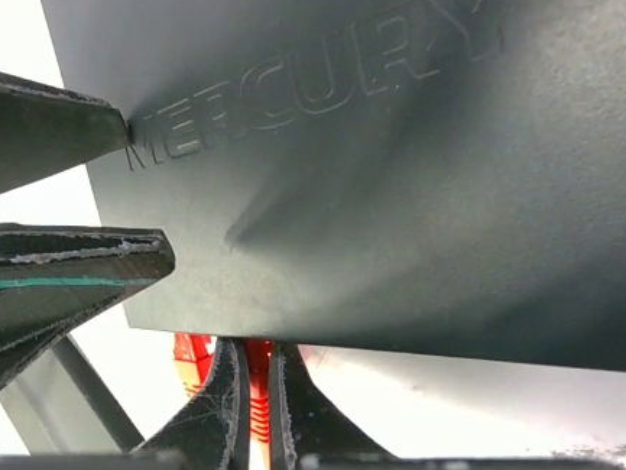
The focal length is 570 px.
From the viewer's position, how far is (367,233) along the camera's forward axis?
99 mm

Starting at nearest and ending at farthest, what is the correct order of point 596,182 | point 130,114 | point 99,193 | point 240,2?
point 596,182
point 240,2
point 130,114
point 99,193

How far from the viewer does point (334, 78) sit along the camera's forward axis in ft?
0.314

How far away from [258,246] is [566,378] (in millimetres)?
65

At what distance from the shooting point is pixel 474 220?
8.5 centimetres

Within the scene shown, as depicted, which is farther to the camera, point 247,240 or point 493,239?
point 247,240

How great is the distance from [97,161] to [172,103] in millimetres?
42

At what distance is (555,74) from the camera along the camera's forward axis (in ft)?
0.241

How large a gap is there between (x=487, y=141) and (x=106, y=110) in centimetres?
9.2

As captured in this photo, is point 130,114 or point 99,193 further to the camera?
point 99,193

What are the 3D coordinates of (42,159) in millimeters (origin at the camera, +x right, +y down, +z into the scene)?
(-67, -19, 137)

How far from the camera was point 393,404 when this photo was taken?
0.449ft

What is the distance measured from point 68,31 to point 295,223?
0.289ft

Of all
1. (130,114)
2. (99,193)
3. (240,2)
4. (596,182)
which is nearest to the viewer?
(596,182)

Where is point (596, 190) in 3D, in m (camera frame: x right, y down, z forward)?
(0.035, -0.005, 0.073)

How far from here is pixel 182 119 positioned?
0.125m

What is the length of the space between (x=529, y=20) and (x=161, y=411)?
198mm

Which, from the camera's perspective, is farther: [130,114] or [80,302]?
[130,114]

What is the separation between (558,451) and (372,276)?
5.3 centimetres

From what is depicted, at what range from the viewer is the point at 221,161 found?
0.120m

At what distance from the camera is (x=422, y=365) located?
0.129 metres

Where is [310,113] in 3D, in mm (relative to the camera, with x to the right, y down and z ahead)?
(-1, -21, 101)

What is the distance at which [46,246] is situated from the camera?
0.099 m
